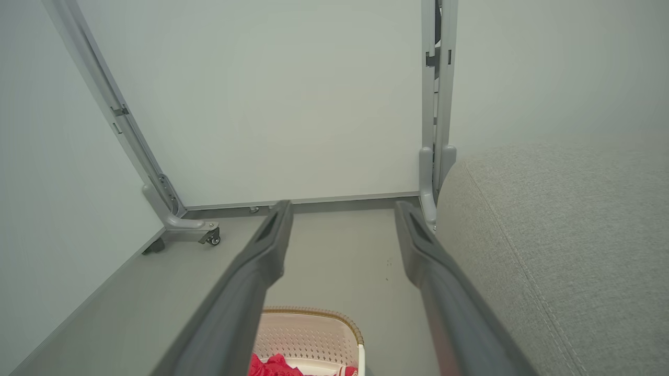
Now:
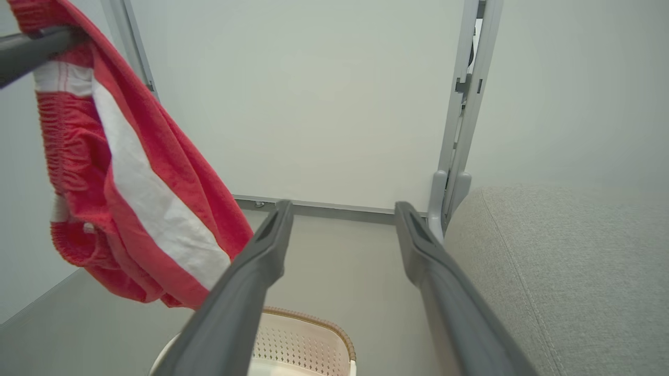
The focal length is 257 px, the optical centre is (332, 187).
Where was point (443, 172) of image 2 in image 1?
[428, 148]
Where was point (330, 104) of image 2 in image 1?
[306, 98]
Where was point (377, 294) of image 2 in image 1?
[381, 277]
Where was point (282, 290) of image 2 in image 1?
[286, 288]
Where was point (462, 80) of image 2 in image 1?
[431, 54]
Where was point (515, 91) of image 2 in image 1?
[485, 56]
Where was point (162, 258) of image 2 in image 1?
moved
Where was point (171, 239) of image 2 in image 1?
moved
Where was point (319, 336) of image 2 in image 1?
[326, 326]
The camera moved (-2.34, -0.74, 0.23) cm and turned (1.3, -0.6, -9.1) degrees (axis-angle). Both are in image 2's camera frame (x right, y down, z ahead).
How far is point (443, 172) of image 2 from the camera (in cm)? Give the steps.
In image 1: (428, 148)
Lens distortion: small
Corrected for the turn = (428, 148) rotated by (-1.3, 0.6, 9.1) degrees = (435, 170)
Disparity in x = 435 - 443 = -8 px, too small to triangulate
Depth ≈ 77.0 cm
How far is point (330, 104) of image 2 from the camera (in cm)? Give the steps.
In image 1: (306, 98)
Lens distortion: small
Corrected for the turn = (306, 98) rotated by (-1.3, 0.6, 9.1) degrees = (323, 102)
Disparity in x = 323 - 330 = -7 px, too small to triangulate
Depth ≈ 76.3 cm
